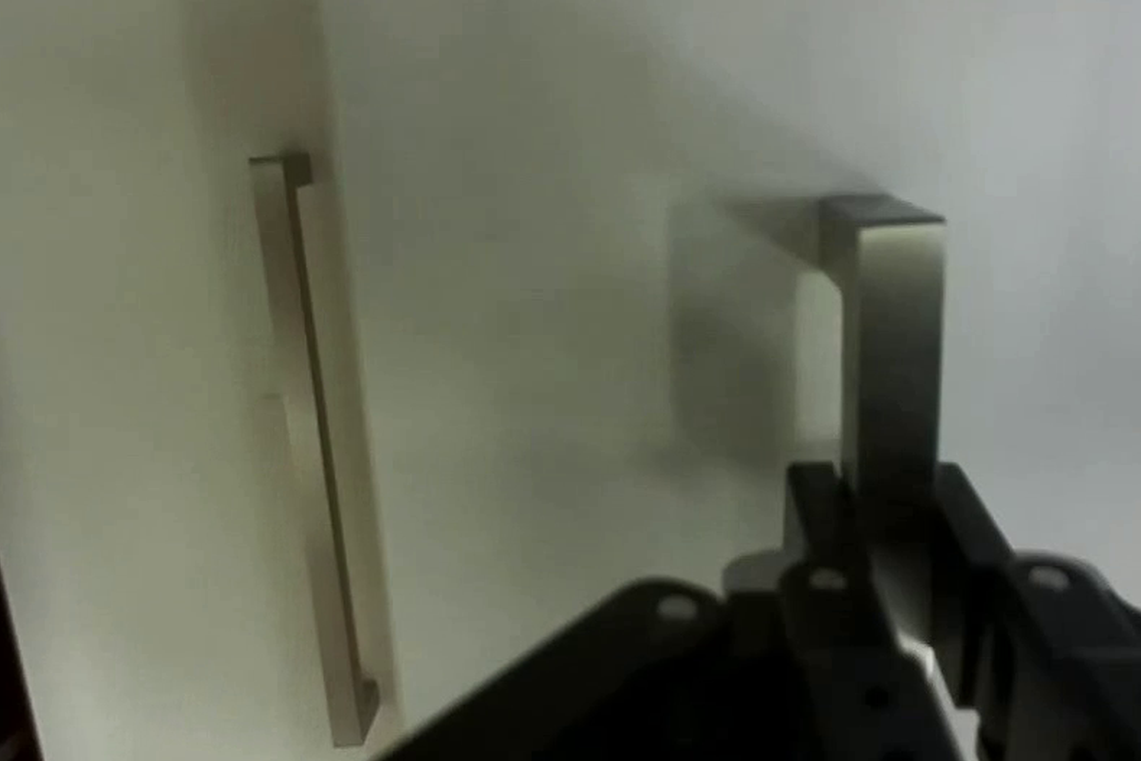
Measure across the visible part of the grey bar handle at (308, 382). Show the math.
Real size ~ 24.9 cm
Edges: (278, 155), (356, 744)
Size in pixels = sqrt((356 - 278)**2 + (744 - 155)**2) = 594 px
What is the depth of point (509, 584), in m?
0.20
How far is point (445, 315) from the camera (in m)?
0.19
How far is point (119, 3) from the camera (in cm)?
39.4
